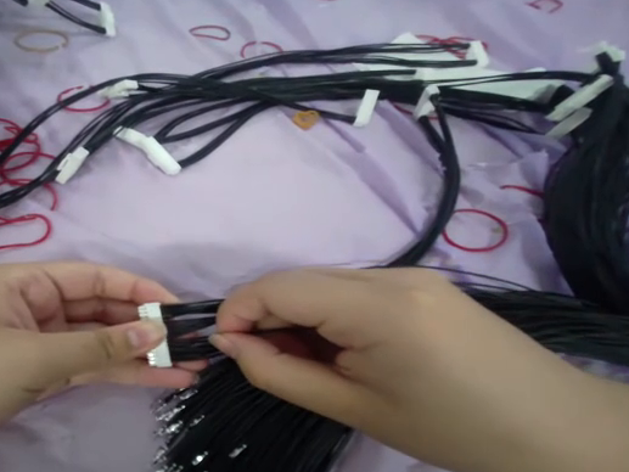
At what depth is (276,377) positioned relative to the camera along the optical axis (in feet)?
0.41

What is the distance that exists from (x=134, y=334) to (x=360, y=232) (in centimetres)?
15.0

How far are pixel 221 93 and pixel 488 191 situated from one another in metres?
0.19

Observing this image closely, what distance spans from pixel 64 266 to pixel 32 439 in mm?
89

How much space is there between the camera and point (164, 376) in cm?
13.0

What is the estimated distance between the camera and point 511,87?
0.34 m

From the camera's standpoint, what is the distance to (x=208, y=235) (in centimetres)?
19.8

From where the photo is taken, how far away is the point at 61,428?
11.3cm

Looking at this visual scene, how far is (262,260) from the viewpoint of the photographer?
198 mm

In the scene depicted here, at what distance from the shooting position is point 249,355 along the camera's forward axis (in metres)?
0.13

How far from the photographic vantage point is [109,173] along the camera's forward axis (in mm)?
207

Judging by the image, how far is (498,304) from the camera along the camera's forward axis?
218 millimetres

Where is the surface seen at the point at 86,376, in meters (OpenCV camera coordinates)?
(-0.082, 0.071, 0.121)

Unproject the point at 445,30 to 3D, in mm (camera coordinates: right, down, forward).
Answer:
(103, -240, 439)

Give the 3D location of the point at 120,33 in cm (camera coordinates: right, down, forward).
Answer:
(-15.6, -22.6, 31.1)

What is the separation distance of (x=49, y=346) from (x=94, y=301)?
0.04 m
